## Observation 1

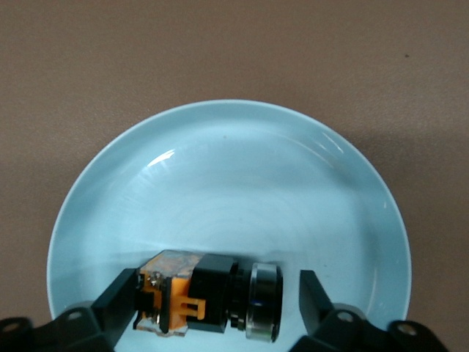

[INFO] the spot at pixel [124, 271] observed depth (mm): 146
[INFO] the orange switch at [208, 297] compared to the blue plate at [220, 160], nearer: orange switch
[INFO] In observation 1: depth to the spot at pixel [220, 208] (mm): 156
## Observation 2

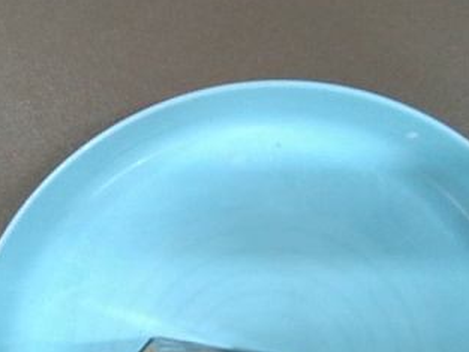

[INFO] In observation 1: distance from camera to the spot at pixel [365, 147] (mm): 161
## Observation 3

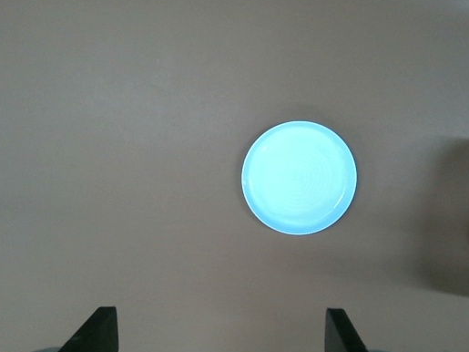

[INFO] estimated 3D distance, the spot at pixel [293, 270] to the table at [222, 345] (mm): 192
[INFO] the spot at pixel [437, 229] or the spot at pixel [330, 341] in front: spot at pixel [330, 341]
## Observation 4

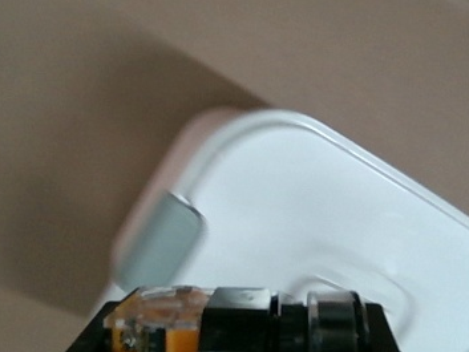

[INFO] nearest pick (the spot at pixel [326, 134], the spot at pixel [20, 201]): spot at pixel [326, 134]
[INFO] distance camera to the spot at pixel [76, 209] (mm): 462
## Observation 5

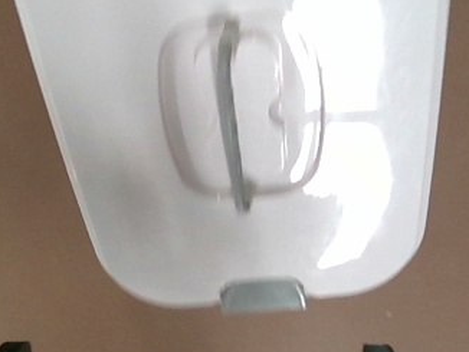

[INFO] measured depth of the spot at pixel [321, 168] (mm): 362
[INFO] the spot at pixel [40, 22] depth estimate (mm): 308
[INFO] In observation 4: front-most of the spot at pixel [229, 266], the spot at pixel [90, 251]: spot at pixel [229, 266]
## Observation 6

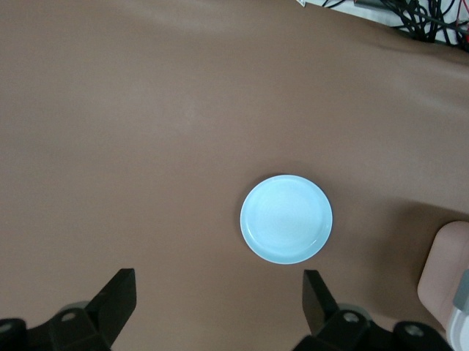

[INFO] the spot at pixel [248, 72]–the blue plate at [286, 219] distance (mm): 307
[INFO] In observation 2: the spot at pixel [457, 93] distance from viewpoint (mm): 191
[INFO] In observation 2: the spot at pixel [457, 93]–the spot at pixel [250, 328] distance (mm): 98
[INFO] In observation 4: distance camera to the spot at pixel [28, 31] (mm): 404
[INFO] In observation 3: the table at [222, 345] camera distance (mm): 624
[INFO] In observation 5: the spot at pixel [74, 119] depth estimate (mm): 343
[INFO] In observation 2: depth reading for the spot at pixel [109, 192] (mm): 171
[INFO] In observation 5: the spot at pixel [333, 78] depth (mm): 327
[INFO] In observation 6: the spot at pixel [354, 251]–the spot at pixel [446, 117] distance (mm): 326
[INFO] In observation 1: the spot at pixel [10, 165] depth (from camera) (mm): 156
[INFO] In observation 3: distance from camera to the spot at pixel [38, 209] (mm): 648
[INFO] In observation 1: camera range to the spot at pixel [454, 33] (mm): 156
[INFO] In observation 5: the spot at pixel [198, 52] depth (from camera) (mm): 319
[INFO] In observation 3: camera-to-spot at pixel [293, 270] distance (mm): 602
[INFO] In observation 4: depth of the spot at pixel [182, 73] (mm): 447
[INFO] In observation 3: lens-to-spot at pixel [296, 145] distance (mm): 583
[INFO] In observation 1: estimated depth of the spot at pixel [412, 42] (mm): 156
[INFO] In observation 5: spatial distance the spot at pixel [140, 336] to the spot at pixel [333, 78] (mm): 464
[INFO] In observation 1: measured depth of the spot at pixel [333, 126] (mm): 160
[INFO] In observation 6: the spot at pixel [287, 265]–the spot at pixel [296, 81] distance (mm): 381
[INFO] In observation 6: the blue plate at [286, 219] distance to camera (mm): 589
